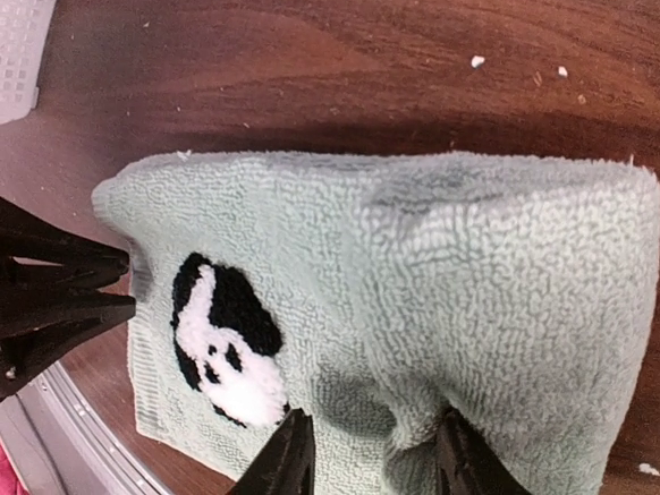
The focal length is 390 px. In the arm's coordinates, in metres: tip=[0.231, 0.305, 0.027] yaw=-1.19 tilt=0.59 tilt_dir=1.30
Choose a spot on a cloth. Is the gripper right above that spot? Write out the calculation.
Cloth: at (482, 284)
Going straight down, the gripper lands at: (379, 422)
Error right in the picture ≈ 0.028 m
Error up in the picture ≈ 0.044 m
Picture right, in the arm's axes = (cos(yaw), sin(yaw)) = (cos(-1.19), sin(-1.19)) = (0.372, -0.928)
Picture up, in the arm's axes = (-sin(yaw), cos(yaw)) = (0.928, 0.372)
Move = error right × picture right + error up × picture up = 0.028 × (0.372, -0.928) + 0.044 × (0.928, 0.372) = (0.051, -0.010) m
Target = tip + move = (0.231, 0.305) + (0.051, -0.010) = (0.282, 0.295) m
Distance to move = √(0.051² + (-0.010)²) = 0.052 m
Lined up (within 0.02 m)? 0.052 ≥ 0.02, so no
